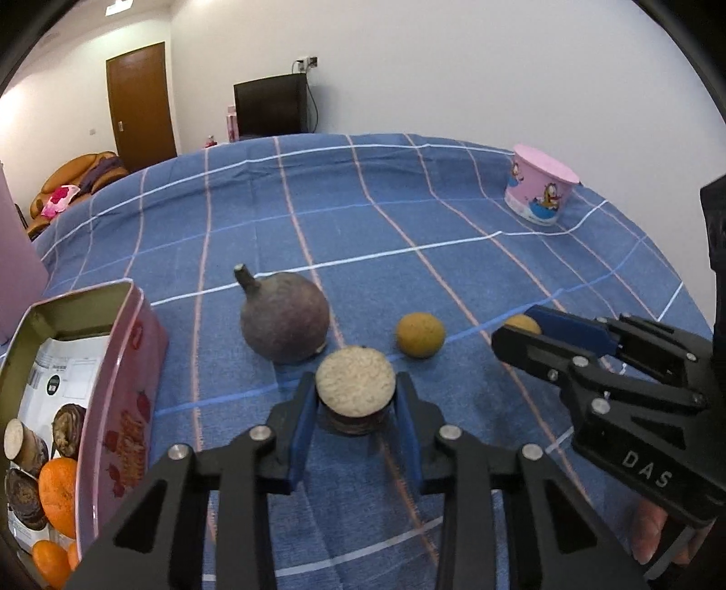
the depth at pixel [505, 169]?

About 13.6 in.

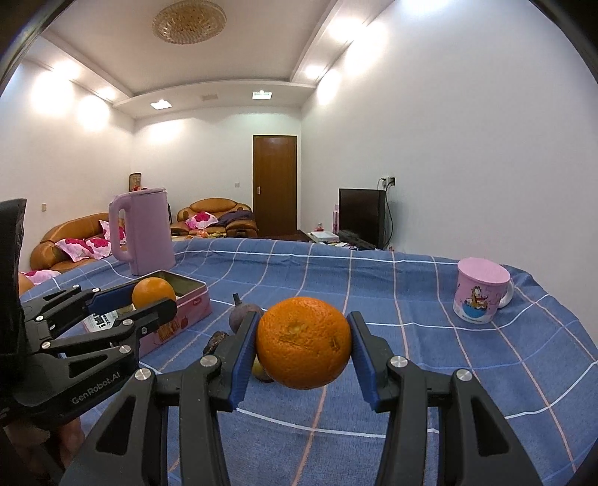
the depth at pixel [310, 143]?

About 142.7 in.

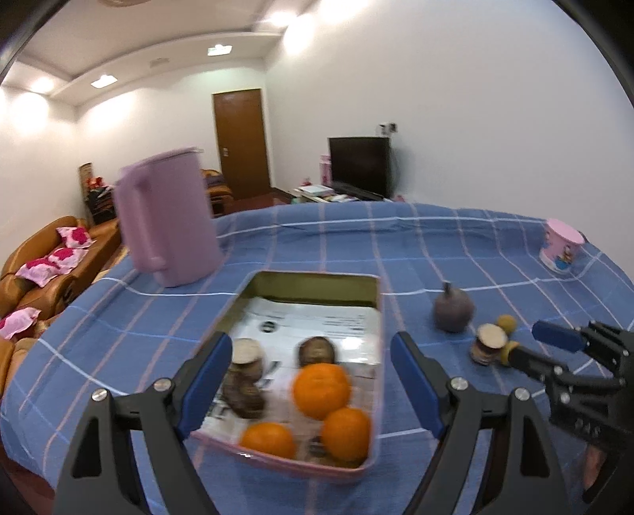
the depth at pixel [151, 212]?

About 11.5 in.

